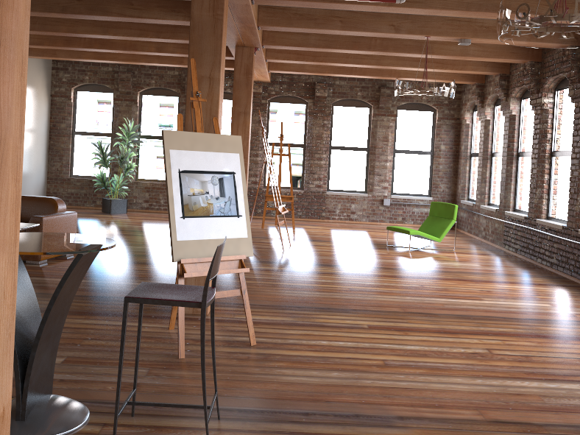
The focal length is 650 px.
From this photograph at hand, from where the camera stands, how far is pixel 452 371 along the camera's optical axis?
15.0ft

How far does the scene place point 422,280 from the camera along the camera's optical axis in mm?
8042

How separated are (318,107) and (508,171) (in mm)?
4887

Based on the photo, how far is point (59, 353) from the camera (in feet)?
14.9

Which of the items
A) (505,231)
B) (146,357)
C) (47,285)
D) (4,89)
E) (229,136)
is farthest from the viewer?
(505,231)

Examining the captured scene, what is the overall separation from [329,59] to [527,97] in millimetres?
3488

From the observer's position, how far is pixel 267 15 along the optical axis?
840cm

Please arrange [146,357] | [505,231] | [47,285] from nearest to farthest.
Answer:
[146,357], [47,285], [505,231]

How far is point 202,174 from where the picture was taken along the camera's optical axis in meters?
4.85

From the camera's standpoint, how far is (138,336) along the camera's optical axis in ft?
11.5

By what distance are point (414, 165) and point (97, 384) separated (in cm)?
1196

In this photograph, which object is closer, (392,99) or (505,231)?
(505,231)

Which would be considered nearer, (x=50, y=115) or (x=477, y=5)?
(x=477, y=5)

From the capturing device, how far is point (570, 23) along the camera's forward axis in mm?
3873

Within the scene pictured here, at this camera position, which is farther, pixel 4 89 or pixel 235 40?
pixel 235 40

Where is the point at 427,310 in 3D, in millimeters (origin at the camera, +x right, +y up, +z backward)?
(1344, -904, -6436)

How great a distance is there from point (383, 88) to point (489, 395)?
1113cm

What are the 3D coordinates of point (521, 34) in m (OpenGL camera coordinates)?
(1.68, 1.32, -4.62)

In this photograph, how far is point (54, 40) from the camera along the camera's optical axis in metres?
11.3

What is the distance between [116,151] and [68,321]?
32.8 feet

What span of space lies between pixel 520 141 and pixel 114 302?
26.2ft

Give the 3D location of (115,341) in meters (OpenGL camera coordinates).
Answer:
(-1.27, -0.90, -4.86)

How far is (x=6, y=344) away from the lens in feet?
5.06
